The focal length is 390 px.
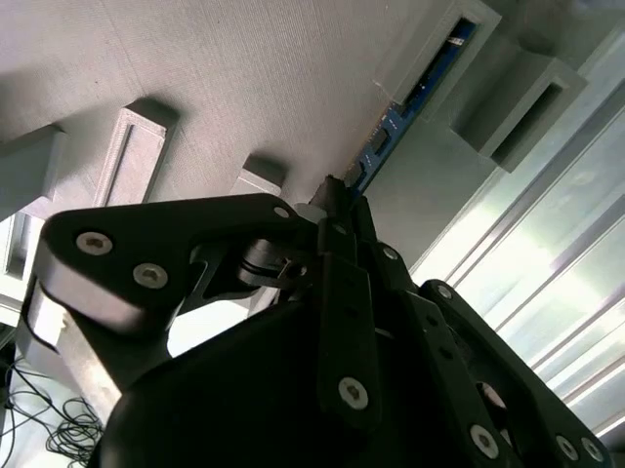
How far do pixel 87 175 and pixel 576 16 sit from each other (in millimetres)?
194

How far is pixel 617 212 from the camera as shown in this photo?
0.565 ft

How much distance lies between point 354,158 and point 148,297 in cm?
10.5

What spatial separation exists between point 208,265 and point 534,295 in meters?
0.173

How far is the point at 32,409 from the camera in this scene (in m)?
1.429

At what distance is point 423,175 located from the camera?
0.160 meters

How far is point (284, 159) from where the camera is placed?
0.515 ft

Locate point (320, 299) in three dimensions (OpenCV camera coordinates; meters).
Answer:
(0.002, 0.015, 0.086)

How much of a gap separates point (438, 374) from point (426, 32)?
0.328ft

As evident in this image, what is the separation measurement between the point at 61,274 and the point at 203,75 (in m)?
0.097

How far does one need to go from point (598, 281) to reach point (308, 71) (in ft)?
0.572

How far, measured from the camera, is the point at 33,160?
14.6 cm

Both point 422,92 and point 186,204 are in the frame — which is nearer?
point 186,204

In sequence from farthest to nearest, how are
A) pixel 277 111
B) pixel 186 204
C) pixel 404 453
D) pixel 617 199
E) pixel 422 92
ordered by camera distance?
pixel 617 199, pixel 277 111, pixel 422 92, pixel 186 204, pixel 404 453

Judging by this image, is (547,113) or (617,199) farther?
(617,199)

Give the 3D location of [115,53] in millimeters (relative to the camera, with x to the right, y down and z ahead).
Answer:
(-70, -64, 137)

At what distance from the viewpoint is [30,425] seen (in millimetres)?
1455

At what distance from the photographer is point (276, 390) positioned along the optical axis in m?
0.066

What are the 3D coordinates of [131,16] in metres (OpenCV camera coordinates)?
(-0.062, -0.074, 0.131)

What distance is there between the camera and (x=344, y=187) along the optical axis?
5.97 inches

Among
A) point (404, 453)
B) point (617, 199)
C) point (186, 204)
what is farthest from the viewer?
point (617, 199)

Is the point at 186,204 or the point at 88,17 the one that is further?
the point at 88,17

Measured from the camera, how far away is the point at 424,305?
10.1 centimetres
